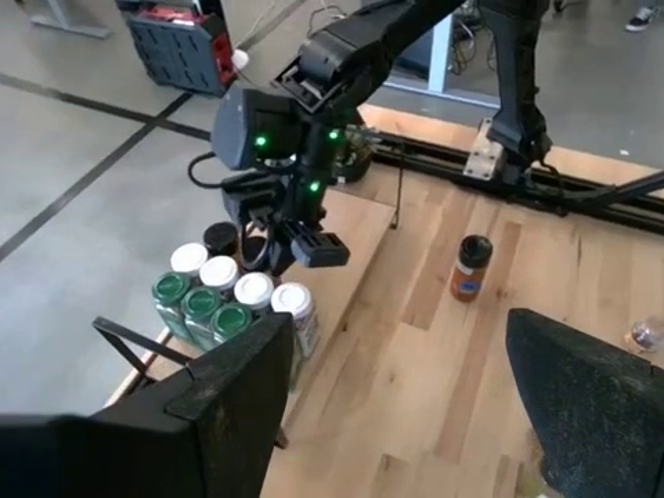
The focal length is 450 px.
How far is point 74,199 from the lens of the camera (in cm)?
205.9

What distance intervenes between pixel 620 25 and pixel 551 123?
1.343 m

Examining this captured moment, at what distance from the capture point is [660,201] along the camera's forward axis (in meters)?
0.775

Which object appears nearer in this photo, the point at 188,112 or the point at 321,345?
the point at 321,345

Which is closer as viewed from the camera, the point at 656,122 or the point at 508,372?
the point at 508,372

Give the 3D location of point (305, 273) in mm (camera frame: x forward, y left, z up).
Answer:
(669, 39, -36)

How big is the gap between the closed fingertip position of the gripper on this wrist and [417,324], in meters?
0.560

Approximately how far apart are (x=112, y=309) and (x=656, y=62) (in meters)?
3.168

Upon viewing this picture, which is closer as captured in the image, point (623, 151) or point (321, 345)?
point (321, 345)

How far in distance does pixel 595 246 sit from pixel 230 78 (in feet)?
7.734

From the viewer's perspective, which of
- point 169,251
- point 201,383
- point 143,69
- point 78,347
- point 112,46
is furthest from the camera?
point 112,46

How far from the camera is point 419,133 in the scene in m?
0.939

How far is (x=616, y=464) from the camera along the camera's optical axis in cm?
6.5

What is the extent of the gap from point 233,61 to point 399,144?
2.200 metres

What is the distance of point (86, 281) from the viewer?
1753mm

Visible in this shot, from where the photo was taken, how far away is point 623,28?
2.853 m

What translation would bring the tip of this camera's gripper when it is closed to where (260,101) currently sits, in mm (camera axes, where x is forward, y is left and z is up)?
(290, 78, 150)

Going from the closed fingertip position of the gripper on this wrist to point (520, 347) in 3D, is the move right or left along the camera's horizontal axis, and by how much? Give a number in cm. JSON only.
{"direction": "right", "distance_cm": 2.6}

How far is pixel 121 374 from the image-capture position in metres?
1.494

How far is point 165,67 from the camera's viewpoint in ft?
8.488

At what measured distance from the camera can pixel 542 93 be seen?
94.94 inches

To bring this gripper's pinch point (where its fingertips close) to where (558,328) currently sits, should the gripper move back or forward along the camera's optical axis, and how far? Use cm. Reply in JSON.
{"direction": "back", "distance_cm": 2.0}

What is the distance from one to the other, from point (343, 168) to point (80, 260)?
144.7cm

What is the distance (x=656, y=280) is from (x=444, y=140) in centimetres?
45.9

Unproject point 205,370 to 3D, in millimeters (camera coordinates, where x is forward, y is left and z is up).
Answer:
(74, 21, -20)

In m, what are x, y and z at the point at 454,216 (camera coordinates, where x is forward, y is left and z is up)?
(0.788, -0.219, 0.058)

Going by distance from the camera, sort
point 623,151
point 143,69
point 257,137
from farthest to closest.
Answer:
point 143,69 > point 623,151 > point 257,137
